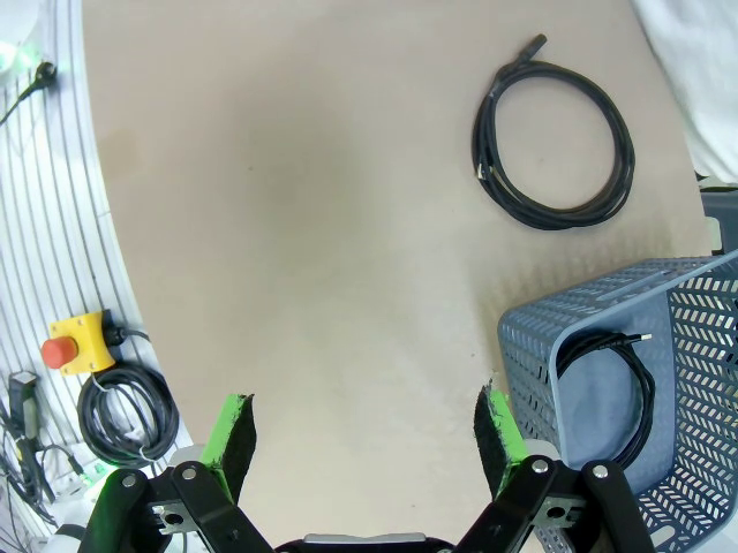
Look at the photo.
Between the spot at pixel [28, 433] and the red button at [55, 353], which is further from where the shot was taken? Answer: spot at pixel [28, 433]
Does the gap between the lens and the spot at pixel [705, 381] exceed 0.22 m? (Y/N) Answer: Y
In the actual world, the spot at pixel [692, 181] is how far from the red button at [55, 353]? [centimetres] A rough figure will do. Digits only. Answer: 76
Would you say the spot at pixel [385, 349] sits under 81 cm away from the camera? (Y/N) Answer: Y
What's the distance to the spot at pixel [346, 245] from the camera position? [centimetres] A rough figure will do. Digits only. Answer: 35
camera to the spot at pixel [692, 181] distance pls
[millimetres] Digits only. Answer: 356
